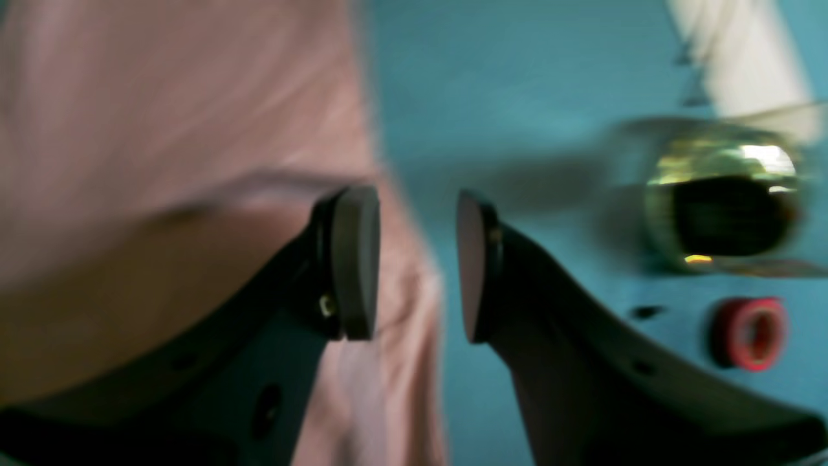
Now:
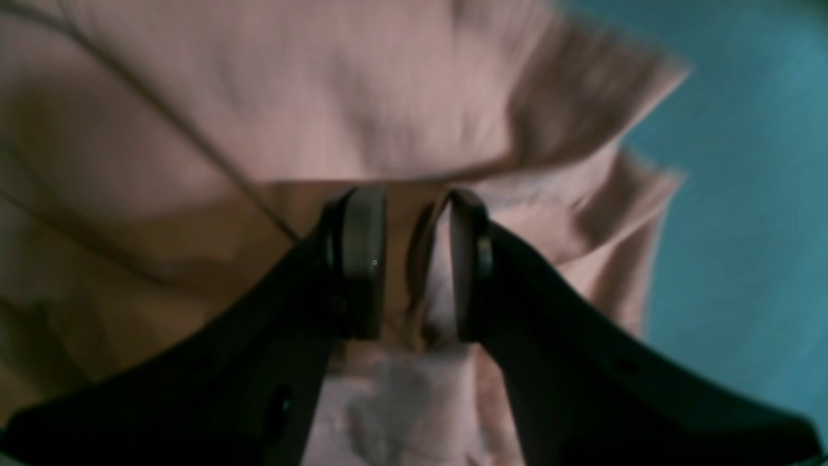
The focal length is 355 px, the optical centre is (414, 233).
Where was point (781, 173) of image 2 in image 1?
hidden
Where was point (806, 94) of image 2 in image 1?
hidden
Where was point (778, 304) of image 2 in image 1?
hidden
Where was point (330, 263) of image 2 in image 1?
on the gripper
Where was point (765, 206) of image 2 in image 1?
hidden
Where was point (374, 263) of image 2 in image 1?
on the gripper
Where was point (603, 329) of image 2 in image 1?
on the gripper
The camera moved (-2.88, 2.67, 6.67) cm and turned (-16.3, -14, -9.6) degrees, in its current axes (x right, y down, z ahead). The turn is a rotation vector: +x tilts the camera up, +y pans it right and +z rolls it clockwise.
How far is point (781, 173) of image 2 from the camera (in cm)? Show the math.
Match in image 1: hidden, so can't triangulate
Estimated depth ≈ 11.6 cm
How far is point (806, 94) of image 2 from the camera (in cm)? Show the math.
Match in image 1: hidden, so can't triangulate
Estimated depth ≈ 10.8 cm
